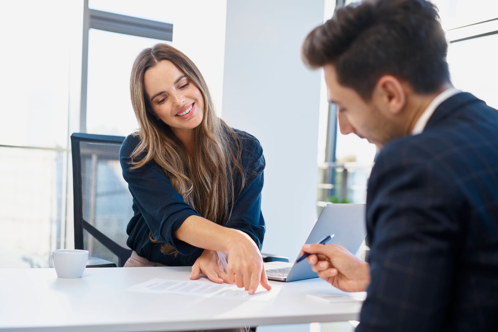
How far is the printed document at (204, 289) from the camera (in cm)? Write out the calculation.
Edge pixels: (136, 284), (277, 294)
True size ≈ 36.1 cm
Size in pixels = √((277 − 136)² + (294 − 284)²) = 141 px
Focal length ≈ 450 px
Distance = focal length × true size ÷ size in pixels = 450 × 36.1 ÷ 141 = 115.2 cm
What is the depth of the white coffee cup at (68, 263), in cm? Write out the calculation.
Edge pixels: (52, 258), (88, 258)
True size ≈ 9.7 cm
Size in pixels = 88 − 52 = 36 px
Distance = focal length × true size ÷ size in pixels = 450 × 9.7 ÷ 36 = 121.2 cm
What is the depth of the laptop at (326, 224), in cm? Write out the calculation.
Edge pixels: (284, 281), (364, 204)
True size ≈ 31.1 cm
Size in pixels = √((364 − 284)² + (281 − 204)²) = 111 px
Distance = focal length × true size ÷ size in pixels = 450 × 31.1 ÷ 111 = 126.1 cm
